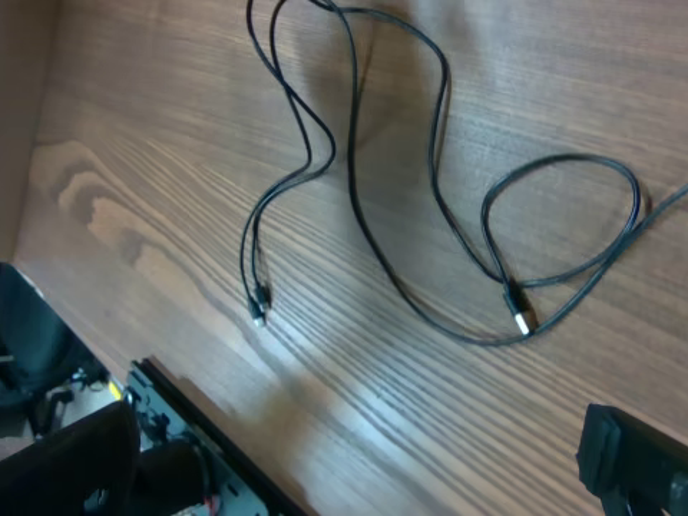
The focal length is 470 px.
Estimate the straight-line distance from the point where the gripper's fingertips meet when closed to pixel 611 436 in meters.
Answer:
0.046

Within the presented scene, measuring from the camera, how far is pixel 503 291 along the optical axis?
30.2 centimetres

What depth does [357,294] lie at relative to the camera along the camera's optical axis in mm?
372

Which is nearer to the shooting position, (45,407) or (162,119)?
(162,119)

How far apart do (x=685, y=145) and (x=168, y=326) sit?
49.1 cm

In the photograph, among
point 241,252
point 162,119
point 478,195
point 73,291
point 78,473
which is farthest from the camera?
point 73,291

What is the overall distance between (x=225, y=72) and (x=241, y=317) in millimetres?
243

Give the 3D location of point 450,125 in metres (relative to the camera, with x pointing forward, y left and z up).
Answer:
(0.325, -0.076, 0.094)

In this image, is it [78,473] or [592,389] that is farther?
[592,389]

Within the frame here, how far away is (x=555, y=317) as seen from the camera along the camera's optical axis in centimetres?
28.3

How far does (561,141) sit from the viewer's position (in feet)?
0.922

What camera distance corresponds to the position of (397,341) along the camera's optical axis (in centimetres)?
35.0

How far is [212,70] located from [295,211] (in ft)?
0.616

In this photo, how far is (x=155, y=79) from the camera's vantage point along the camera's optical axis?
538 mm

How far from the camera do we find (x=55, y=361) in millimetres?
1432

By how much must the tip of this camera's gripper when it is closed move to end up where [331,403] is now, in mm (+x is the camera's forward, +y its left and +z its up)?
(292, 14, -86)

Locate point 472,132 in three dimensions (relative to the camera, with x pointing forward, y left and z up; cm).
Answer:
(31.5, -8.9, 8.6)

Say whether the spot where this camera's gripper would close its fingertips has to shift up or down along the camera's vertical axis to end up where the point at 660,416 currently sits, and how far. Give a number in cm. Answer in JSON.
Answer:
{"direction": "down", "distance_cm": 5.4}

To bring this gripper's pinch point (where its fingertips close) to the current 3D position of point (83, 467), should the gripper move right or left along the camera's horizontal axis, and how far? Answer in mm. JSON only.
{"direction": "left", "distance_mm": 47}

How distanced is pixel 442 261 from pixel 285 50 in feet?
0.794

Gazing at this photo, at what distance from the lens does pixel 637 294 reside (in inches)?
10.10

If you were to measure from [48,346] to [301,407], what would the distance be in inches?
50.94

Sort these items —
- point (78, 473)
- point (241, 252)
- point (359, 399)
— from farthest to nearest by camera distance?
point (241, 252), point (359, 399), point (78, 473)

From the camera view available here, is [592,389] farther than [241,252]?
No

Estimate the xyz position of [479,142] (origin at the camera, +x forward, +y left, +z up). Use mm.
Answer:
(312, -93, 79)

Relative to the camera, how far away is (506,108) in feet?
0.989
